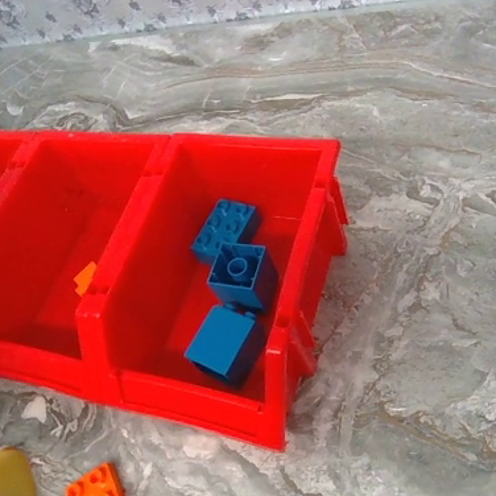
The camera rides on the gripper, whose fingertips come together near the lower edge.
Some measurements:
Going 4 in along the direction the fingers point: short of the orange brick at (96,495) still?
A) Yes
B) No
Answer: A) Yes
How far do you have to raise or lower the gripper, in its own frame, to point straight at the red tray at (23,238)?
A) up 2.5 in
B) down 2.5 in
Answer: B) down 2.5 in
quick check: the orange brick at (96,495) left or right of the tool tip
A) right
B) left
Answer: B) left
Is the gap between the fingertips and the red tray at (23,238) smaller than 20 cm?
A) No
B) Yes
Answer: A) No
